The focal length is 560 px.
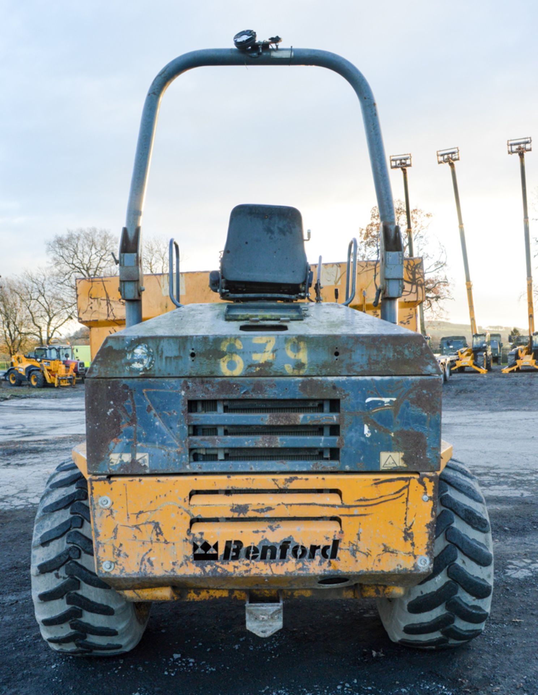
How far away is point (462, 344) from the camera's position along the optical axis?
3148 cm

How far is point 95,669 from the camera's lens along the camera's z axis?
8.84ft

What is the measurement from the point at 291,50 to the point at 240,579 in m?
2.58

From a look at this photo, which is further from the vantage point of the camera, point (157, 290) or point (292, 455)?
point (157, 290)

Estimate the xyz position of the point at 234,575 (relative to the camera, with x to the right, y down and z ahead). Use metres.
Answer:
(-0.13, 0.87, 2.15)

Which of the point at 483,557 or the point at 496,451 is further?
the point at 496,451

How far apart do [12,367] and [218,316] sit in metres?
30.1

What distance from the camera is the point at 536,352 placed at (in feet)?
90.9

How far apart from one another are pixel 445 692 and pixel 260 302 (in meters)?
2.01

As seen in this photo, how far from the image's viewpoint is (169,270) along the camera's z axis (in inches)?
114

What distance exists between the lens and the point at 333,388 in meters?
2.16

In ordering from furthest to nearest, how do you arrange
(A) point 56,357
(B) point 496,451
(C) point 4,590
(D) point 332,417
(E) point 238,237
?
1. (A) point 56,357
2. (B) point 496,451
3. (C) point 4,590
4. (E) point 238,237
5. (D) point 332,417

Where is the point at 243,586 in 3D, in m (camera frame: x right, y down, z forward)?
(-0.10, 0.94, 2.23)

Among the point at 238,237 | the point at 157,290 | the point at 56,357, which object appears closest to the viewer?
the point at 238,237

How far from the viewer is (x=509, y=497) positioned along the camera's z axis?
18.6 feet

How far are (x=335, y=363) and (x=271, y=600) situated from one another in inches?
40.8

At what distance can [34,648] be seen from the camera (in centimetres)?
292

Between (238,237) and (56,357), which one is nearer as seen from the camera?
(238,237)

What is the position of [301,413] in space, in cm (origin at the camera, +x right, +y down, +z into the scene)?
(13, 26, 219)

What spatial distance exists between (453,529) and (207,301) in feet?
11.8

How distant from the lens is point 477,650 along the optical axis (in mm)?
2812

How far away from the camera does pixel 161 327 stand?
7.81 feet

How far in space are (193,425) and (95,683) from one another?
138 cm
